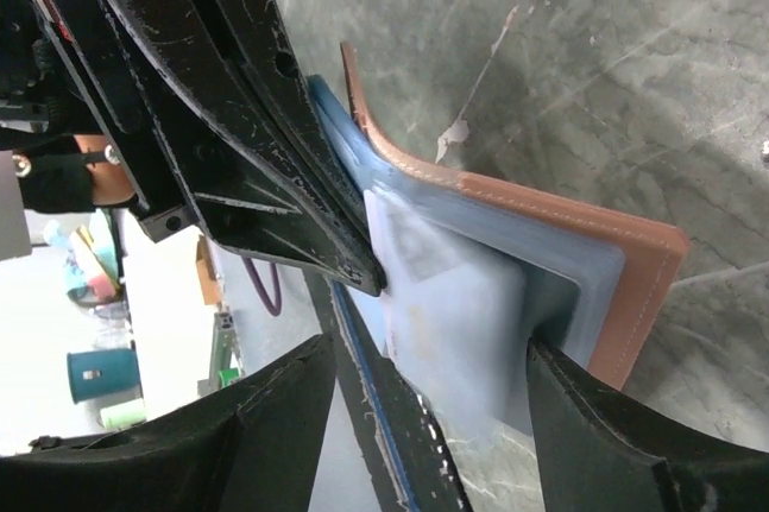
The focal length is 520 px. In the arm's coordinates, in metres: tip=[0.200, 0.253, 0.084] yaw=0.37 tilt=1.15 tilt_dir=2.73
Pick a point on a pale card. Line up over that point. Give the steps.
Pale card: at (458, 297)
Spot straight below the gripper: (464, 340)
Offset right in the image ≈ 0.003 m
Offset up in the image ≈ 0.015 m
Image right, in the arm's axes = (cos(yaw), sin(yaw)) = (cos(0.37), sin(0.37)) = (0.932, 0.362)
Image up, in the arm's axes = (-sin(yaw), cos(yaw)) = (-0.362, 0.932)
Move = offset right * image right + offset up * image up = 0.003 * (0.932, 0.362) + 0.015 * (-0.362, 0.932) = (-0.003, 0.015) m
New position = tip + move = (0.200, 0.253) + (-0.003, 0.015) = (0.197, 0.268) m
Distance to move = sqrt((-0.003)^2 + 0.015^2) = 0.015 m
Lined up already (within 0.02 m)? 0.015 < 0.02, so yes
